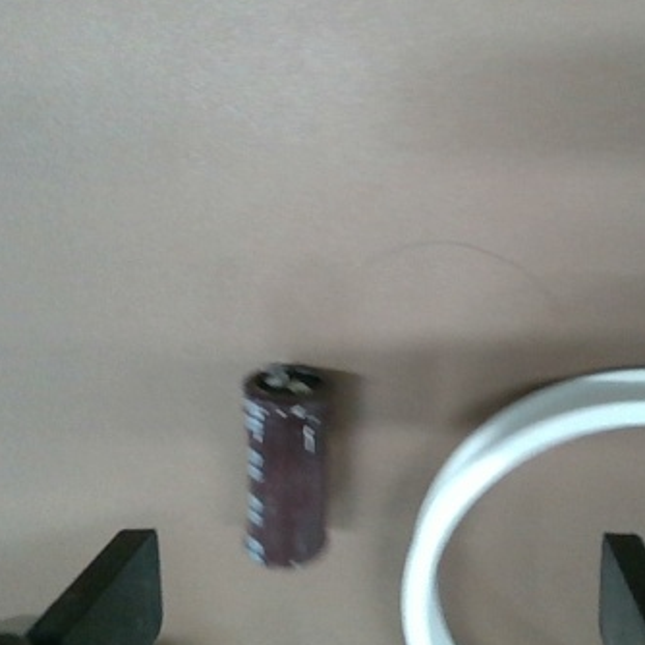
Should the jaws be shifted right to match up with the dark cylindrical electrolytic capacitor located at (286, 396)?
Nope.
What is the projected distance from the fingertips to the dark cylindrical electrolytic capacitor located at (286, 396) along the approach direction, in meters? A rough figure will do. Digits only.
0.07
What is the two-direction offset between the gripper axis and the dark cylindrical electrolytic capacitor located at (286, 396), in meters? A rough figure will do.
left: 0.03, up: 0.02
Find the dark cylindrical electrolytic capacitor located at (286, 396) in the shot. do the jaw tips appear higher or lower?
Lower.
